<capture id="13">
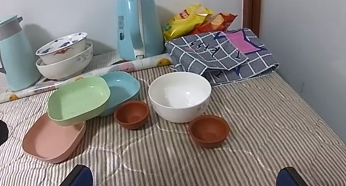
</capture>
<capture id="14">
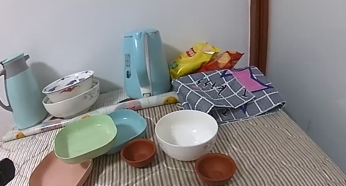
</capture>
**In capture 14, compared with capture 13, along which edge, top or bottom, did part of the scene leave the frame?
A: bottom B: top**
A: bottom

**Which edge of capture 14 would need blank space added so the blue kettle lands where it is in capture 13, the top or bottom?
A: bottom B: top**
A: bottom

